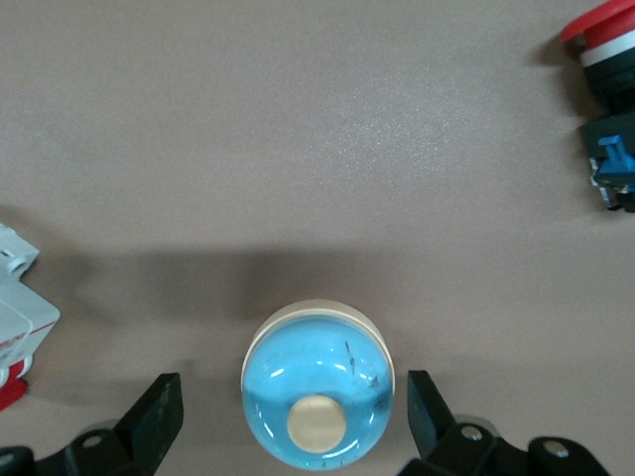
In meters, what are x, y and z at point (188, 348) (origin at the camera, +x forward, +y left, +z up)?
(0.168, 0.058, -0.048)

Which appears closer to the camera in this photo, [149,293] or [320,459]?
[320,459]

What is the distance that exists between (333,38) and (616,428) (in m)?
0.212

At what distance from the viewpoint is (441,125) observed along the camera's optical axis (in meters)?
0.159

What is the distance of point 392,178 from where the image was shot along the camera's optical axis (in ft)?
0.527

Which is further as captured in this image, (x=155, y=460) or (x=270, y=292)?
(x=270, y=292)

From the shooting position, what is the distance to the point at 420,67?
0.512ft

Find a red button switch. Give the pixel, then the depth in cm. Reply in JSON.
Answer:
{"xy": [606, 89], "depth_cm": 14.0}

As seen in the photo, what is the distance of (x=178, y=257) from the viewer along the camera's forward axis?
0.164 meters

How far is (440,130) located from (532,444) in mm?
116

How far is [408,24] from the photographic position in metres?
0.154

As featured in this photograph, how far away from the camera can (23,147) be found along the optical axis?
0.159 metres

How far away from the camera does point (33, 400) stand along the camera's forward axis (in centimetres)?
16.9

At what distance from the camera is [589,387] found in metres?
0.170

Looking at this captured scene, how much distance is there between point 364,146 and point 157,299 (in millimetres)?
110

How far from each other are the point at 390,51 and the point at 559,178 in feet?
0.290

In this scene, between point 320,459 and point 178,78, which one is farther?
point 178,78

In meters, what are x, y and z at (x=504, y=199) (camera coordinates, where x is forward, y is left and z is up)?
(0.162, -0.078, 0.017)
